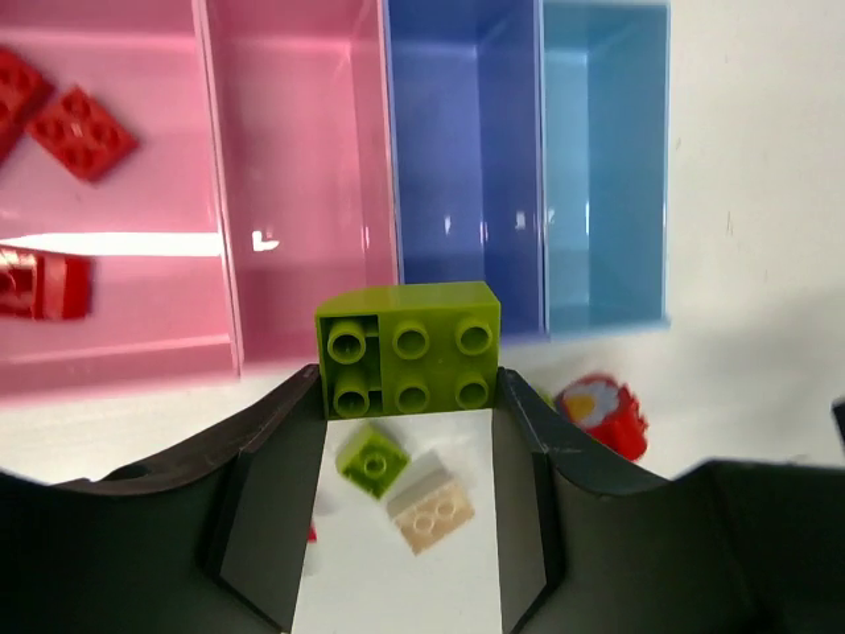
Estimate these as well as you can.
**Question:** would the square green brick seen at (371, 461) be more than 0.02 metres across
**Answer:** yes

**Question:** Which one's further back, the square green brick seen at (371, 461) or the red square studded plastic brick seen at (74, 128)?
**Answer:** square green brick

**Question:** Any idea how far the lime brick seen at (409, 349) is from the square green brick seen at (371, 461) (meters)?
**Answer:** 0.195

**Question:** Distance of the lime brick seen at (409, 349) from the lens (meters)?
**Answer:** 0.127

